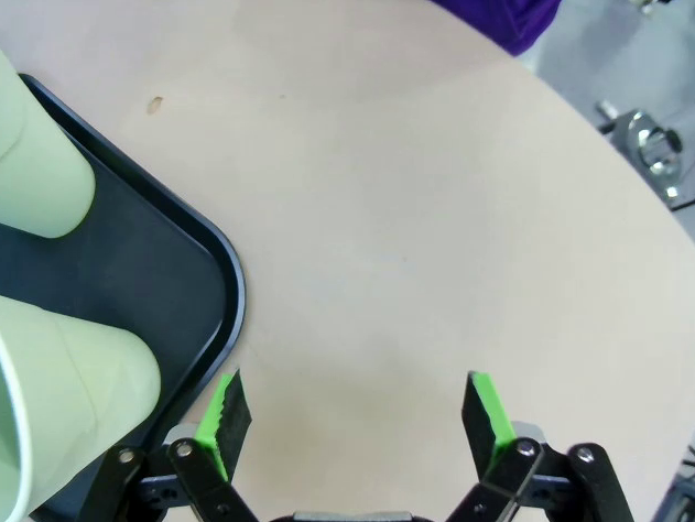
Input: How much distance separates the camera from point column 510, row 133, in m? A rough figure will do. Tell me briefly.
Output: Along the camera's viewing axis, point column 510, row 133 is 0.29 metres out.
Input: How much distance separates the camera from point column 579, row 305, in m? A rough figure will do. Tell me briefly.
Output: Along the camera's viewing axis, point column 579, row 305 is 0.28 metres out.
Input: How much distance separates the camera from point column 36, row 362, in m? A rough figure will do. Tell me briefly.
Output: Along the camera's viewing axis, point column 36, row 362 is 0.09 metres out.
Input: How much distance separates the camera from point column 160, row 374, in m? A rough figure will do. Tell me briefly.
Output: Along the camera's viewing axis, point column 160, row 374 is 0.23 metres out.
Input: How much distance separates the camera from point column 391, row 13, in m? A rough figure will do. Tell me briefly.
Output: Along the camera's viewing axis, point column 391, row 13 is 0.30 metres out.
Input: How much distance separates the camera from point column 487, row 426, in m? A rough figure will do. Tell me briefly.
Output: Along the camera's viewing axis, point column 487, row 426 is 0.11 metres out.
